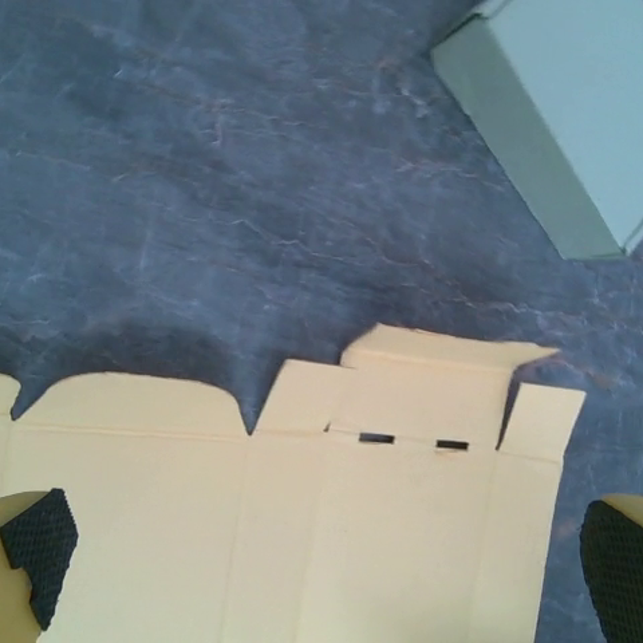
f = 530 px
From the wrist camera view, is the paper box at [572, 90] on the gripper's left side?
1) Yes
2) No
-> 2) No
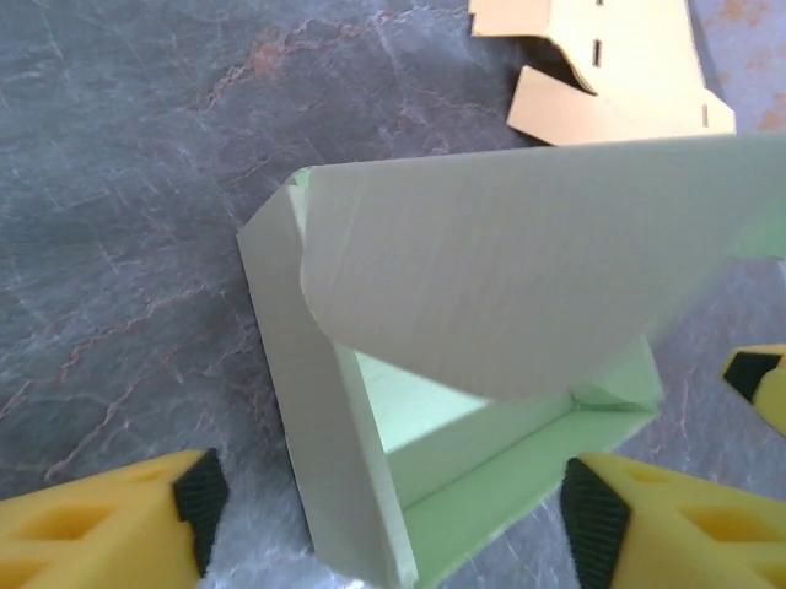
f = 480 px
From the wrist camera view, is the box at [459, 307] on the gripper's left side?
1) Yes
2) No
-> 2) No
